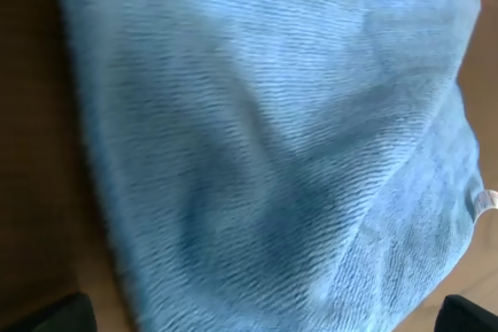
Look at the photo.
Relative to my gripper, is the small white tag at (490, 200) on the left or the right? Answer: right
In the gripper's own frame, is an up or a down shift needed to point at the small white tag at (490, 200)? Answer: down
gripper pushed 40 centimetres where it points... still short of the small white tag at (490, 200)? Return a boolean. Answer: False
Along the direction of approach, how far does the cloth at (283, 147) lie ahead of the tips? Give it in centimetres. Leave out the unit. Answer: 7.4
